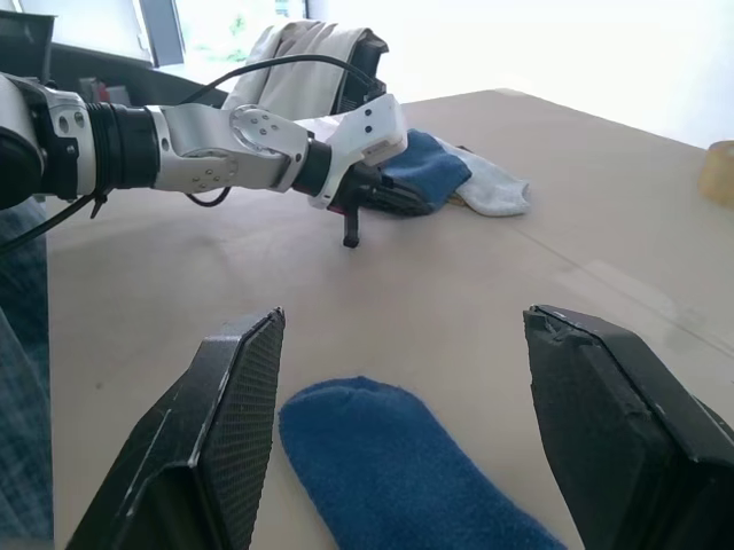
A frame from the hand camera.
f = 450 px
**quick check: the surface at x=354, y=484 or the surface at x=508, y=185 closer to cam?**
The surface at x=354, y=484.

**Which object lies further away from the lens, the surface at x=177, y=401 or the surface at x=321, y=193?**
The surface at x=321, y=193.

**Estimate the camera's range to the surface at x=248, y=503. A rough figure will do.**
Roughly 73 mm.

